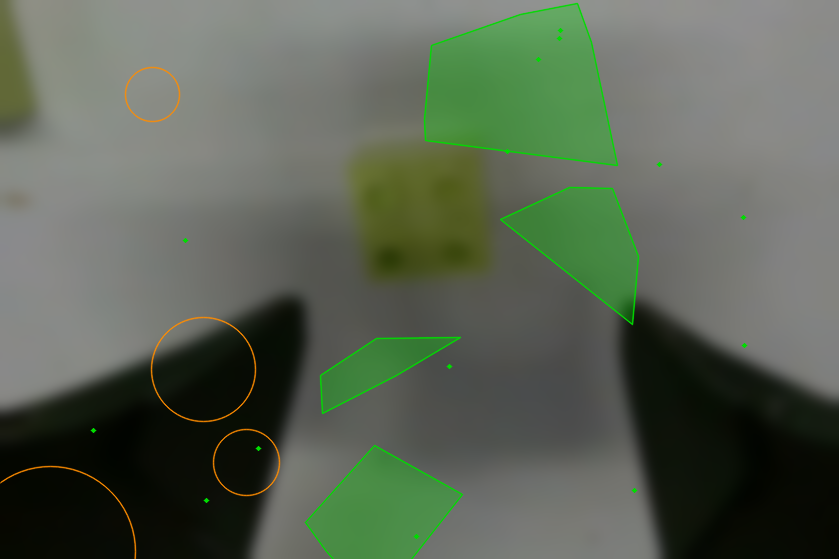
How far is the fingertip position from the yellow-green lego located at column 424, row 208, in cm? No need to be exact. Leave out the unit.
3

